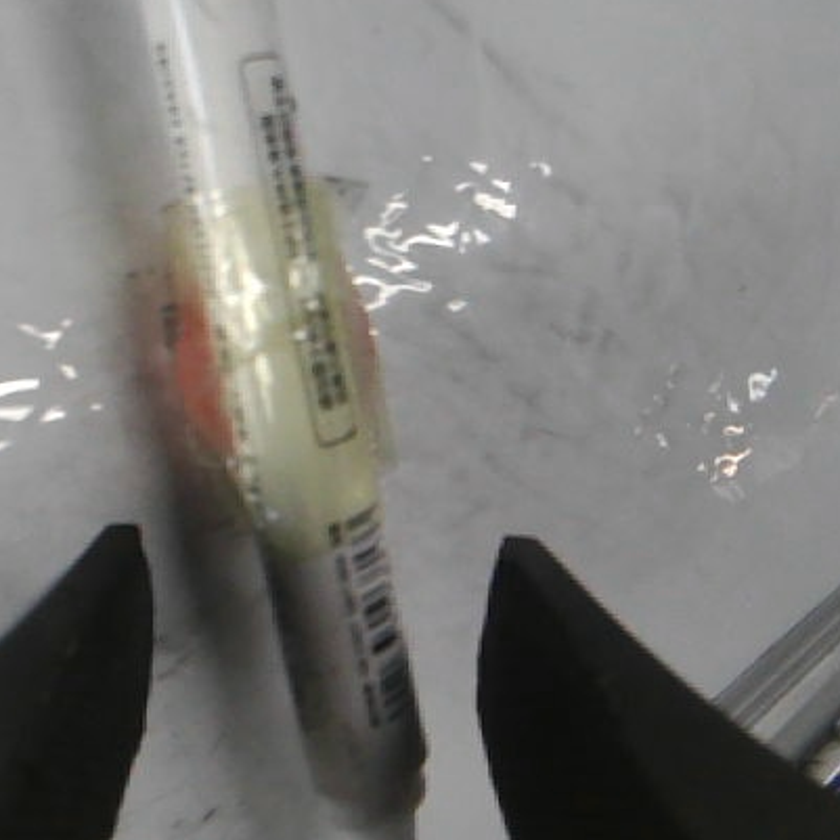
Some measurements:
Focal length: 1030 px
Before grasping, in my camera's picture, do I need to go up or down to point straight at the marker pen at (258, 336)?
Up
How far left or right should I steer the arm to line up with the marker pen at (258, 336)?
Left 0.6 cm
